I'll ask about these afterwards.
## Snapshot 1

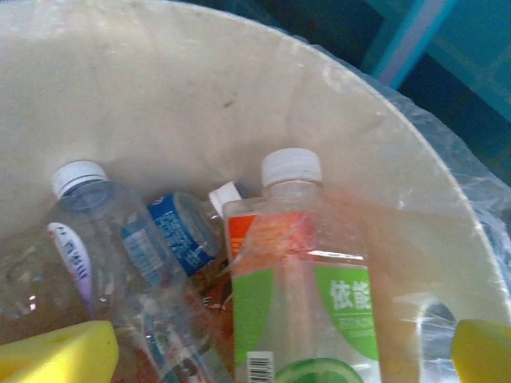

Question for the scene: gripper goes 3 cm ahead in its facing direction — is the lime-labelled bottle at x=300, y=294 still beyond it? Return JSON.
{"value": true}
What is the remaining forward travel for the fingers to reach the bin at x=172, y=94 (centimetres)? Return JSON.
{"value_cm": 13.2}
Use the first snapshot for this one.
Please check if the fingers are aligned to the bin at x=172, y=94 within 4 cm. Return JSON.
{"value": false}
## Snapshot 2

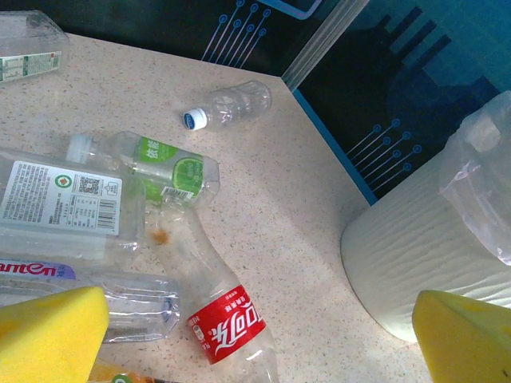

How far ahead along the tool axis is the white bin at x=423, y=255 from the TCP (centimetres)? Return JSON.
{"value_cm": 24.9}
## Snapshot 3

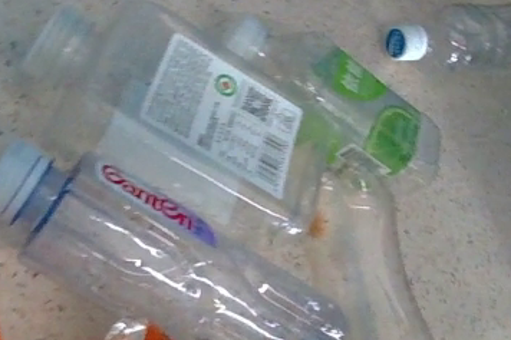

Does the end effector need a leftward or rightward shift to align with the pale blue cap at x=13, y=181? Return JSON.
{"value": "left"}
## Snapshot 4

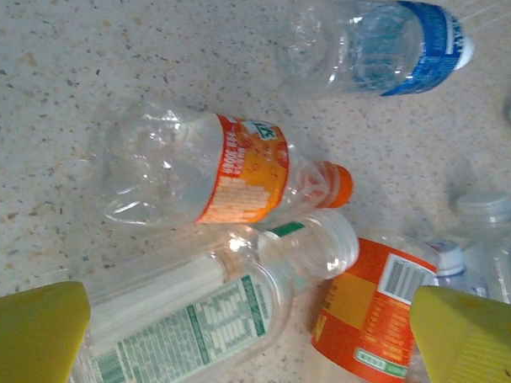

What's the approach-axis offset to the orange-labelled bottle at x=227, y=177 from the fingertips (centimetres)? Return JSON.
{"value_cm": 6.4}
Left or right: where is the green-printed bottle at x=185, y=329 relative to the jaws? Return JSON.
{"value": "left"}
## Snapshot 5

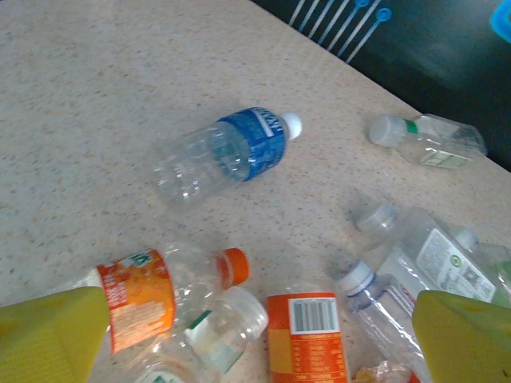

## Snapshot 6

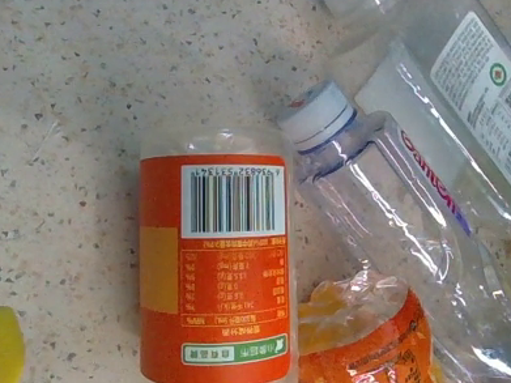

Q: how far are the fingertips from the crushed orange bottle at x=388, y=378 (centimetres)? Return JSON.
{"value_cm": 11.7}
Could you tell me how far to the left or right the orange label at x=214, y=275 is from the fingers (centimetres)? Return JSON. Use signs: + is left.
{"left_cm": 1.8}
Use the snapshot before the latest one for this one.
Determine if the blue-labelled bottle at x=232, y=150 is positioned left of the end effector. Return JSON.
{"value": true}
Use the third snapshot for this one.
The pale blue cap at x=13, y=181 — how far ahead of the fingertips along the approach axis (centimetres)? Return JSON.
{"value_cm": 12.1}
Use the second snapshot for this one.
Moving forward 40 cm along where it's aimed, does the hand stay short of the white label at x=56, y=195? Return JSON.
{"value": false}
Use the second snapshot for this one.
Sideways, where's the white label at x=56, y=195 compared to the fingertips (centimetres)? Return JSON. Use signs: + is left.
{"left_cm": 17.0}
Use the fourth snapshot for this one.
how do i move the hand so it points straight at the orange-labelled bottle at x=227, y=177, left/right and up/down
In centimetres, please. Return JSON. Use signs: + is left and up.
{"left_cm": 1.0, "up_cm": 0.7}
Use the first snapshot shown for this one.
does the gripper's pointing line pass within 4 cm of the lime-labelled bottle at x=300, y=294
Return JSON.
{"value": true}
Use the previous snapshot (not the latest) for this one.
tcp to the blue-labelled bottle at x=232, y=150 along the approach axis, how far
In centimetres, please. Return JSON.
{"value_cm": 18.0}
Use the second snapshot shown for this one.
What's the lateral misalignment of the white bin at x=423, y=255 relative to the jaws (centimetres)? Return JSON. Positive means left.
{"left_cm": -20.8}
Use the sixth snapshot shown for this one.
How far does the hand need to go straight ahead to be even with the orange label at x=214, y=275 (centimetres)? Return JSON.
{"value_cm": 6.1}
